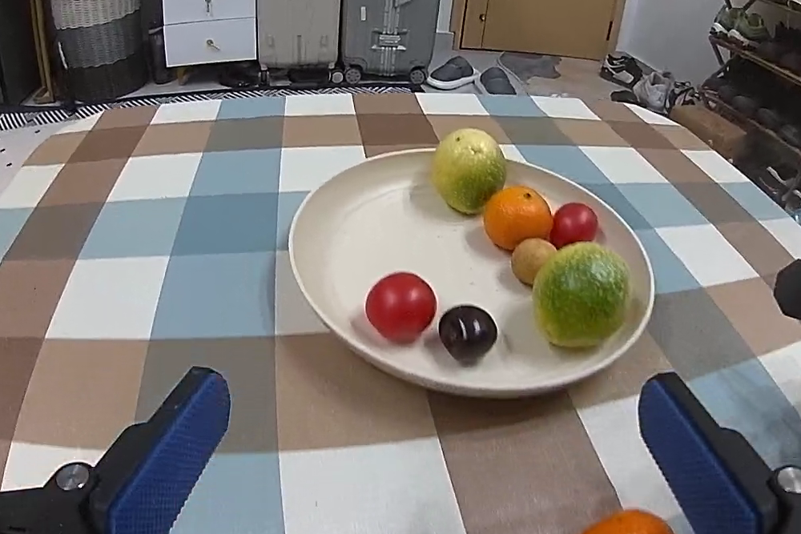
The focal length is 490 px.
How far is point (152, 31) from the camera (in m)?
1.505
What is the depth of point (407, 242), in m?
0.290
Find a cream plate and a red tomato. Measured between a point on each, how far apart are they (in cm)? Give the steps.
Cream plate: pixel (377, 221), depth ~ 30.3 cm
Red tomato: pixel (400, 303), depth ~ 21.6 cm
Difference in the image plane ~ 4.2 cm
Depth difference = 30.3 - 21.6 = 8.7 cm
Distance = sqrt(difference in the image plane**2 + depth difference**2) = sqrt(4.2**2 + 8.7**2) = 9.7 cm
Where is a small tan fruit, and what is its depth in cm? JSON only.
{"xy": [533, 246], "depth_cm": 26.0}
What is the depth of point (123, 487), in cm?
6.2
